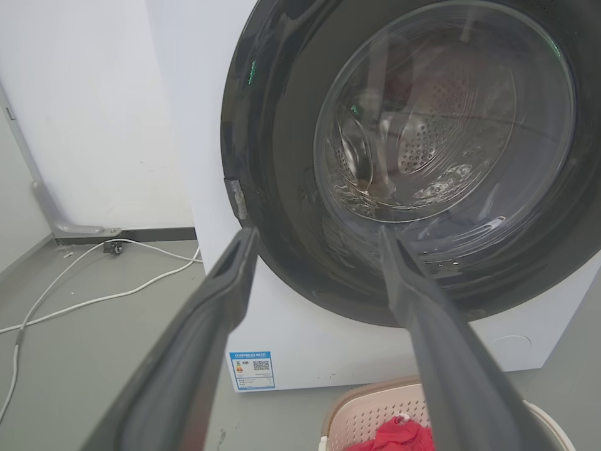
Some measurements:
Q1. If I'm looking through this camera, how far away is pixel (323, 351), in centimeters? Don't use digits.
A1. fifty-four centimetres

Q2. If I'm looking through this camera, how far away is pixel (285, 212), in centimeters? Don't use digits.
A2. thirty-seven centimetres

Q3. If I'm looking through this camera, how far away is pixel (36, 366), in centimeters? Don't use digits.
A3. seventy-three centimetres

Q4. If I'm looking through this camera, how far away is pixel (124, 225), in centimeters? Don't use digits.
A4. one hundred thirteen centimetres

